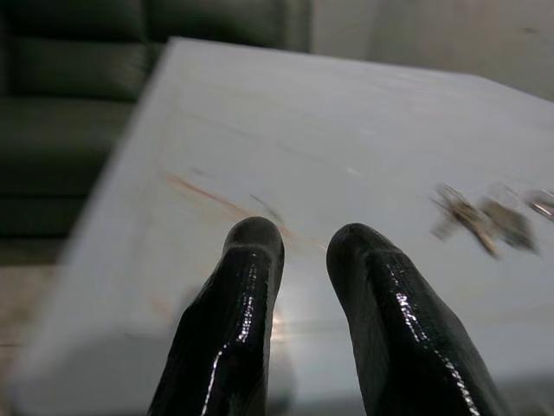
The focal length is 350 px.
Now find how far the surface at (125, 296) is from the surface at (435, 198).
The distance of the surface at (435, 198) from the surface at (125, 296) is about 24.2 cm.
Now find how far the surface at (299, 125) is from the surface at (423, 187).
The distance of the surface at (423, 187) from the surface at (299, 125) is about 16.2 cm.
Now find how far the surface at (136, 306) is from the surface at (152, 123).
The distance of the surface at (152, 123) from the surface at (136, 306) is about 23.1 cm.
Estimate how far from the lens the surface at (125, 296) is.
The camera is separated from the surface at (125, 296) by 16.1 cm.
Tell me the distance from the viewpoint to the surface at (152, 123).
Measured from the camera, the surface at (152, 123) is 34.2 cm away.
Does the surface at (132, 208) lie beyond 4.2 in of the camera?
yes
